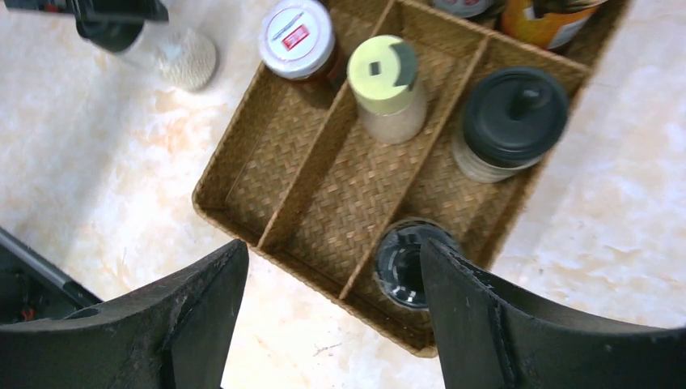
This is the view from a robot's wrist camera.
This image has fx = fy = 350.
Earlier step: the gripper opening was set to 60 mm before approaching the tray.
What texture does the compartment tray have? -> A woven texture
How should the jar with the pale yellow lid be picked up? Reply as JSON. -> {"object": "jar with pale yellow lid", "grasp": "grip around the sides of the lid or body", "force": "gentle but firm", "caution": "keep upright and lift clear of the dividers"}
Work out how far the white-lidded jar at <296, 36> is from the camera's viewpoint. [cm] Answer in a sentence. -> The camera's distance to the white-lidded jar at <296, 36> comes out to 27.0 centimetres.
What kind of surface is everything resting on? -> A pale, mottled surface
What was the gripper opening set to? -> 60 mm
